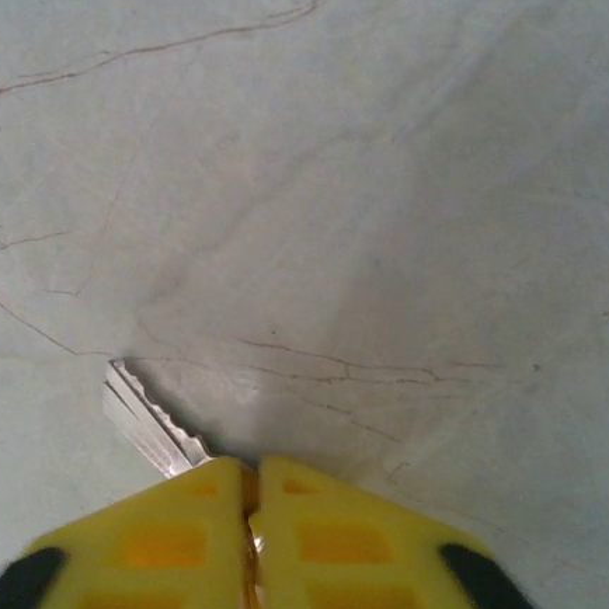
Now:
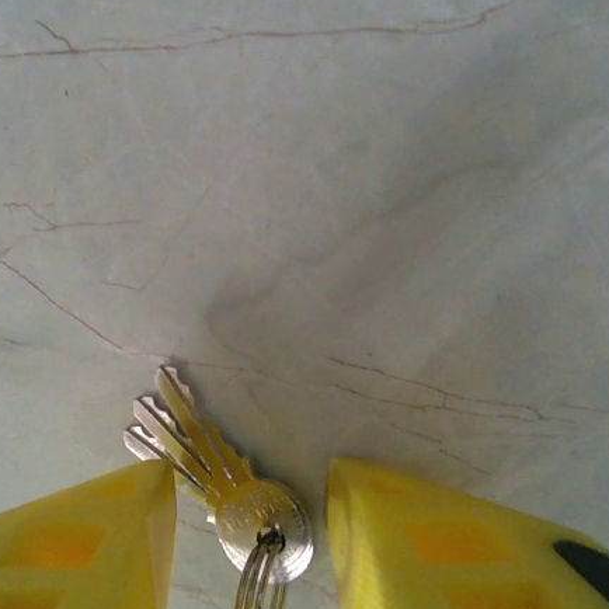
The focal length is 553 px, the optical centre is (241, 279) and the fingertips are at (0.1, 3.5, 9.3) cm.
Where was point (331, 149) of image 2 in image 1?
[210, 144]
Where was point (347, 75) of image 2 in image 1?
[212, 75]
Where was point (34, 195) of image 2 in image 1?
out of view
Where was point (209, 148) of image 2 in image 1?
[113, 158]
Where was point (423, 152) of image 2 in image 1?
[286, 134]
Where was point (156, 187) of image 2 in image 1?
[77, 199]
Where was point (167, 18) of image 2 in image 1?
[65, 51]
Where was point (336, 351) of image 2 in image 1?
[244, 332]
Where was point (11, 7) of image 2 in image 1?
out of view
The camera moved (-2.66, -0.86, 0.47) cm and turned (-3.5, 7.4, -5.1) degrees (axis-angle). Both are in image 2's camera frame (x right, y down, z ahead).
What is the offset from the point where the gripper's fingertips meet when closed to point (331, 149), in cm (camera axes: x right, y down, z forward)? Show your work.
Match in image 1: (210, 144)
Lens distortion: small
Corrected for the turn = (210, 144) rotated by (3.5, -7.4, 5.1) degrees = (150, 100)
Shift in x = 150 − 331 = -181 px
Pixels from centre = 150 − 241 = -91 px
Depth = (focal length × move right − pixels from centre × move ahead) ÷ shift = (553 × (-2.66) − (-91) × 0.47) ÷ (-181) = (-1470.98 − (-42.77)) ÷ (-181) = -1428.21 ÷ (-181) = 7.9 cm
Right of the camera = (x − centre x) × depth ÷ focal length = (331 − 241) × 7.9 ÷ 553 = 1.3 cm
Down from the camera = (y − centre y) × depth ÷ focal length = (149 − 279) × 7.9 ÷ 553 = -1.9 cm
Offset = (right, down, depth) − fingertips = (1.3, -1.9, 7.9) − (0.1, 3.5, 9.3) = (1.2, -5.4, -1.4) cm
If I closed now, would that point be between the fingertips? no
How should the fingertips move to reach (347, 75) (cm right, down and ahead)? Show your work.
Match in image 1: (212, 75)
Lens distortion: small
Corrected for the turn = (212, 75) rotated by (3.5, -7.4, 5.1) degrees = (159, 28)
Shift in x = 159 − 347 = -188 px
Pixels from centre = 159 − 241 = -82 px
Depth = (focal length × move right − pixels from centre × move ahead) ÷ shift = (553 × (-2.66) − (-82) × 0.47) ÷ (-188) = (-1470.98 − (-38.54)) ÷ (-188) = -1432.44 ÷ (-188) = 7.6 cm
Right of the camera = (x − centre x) × depth ÷ focal length = (347 − 241) × 7.6 ÷ 553 = 1.5 cm
Down from the camera = (y − centre y) × depth ÷ focal length = (75 − 279) × 7.6 ÷ 553 = -2.8 cm
Offset = (right, down, depth) − fingertips = (1.5, -2.8, 7.6) − (0.1, 3.5, 9.3) = (1.4, -6.3, -1.7) cm
If I closed now, would that point be between the fingertips? no
